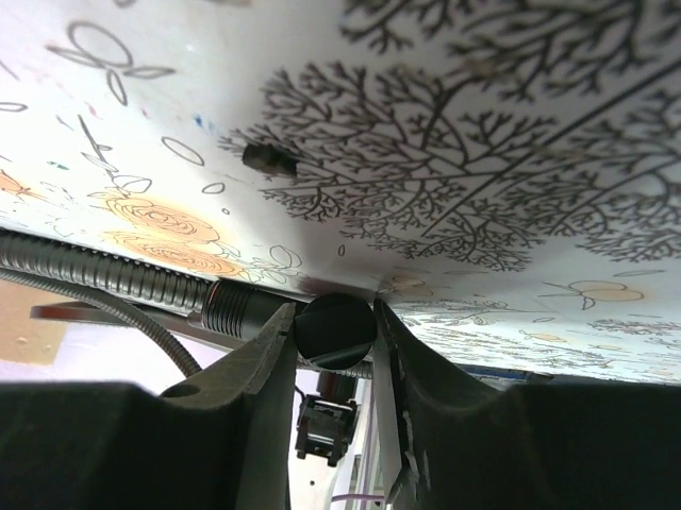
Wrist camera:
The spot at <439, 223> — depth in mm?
66 mm.
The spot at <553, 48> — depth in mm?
30 mm.
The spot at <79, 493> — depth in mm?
29 mm.
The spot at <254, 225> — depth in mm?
87 mm.
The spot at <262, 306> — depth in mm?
158 mm.
